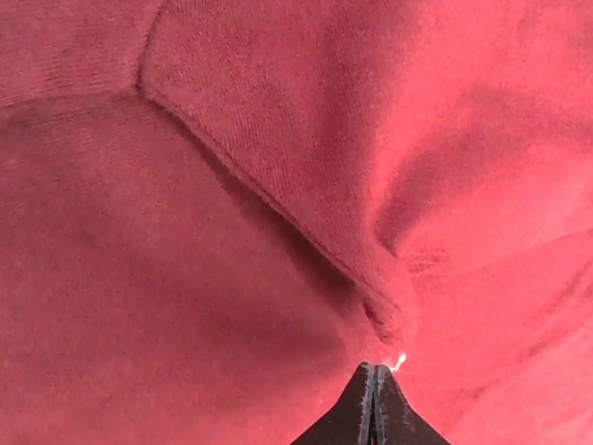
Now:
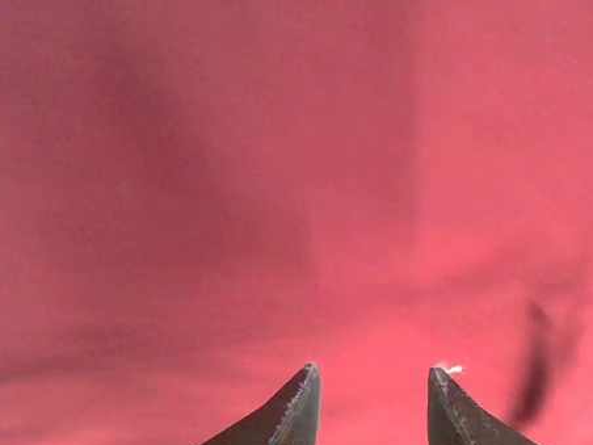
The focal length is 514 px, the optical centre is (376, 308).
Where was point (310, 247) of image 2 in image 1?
out of view
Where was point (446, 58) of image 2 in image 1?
out of view
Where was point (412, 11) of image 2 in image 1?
out of view
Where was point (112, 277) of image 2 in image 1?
out of view
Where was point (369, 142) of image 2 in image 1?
out of view
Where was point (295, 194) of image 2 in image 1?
out of view
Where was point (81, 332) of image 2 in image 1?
out of view
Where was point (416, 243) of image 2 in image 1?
out of view
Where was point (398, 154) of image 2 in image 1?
out of view
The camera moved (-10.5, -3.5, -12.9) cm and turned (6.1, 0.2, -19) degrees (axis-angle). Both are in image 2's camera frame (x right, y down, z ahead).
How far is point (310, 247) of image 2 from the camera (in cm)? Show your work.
Match in image 1: out of view, so can't triangulate
Depth by eye ≈ 18.1 cm
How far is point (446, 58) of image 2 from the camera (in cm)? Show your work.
Match in image 1: out of view, so can't triangulate
Depth by eye ≈ 16.9 cm
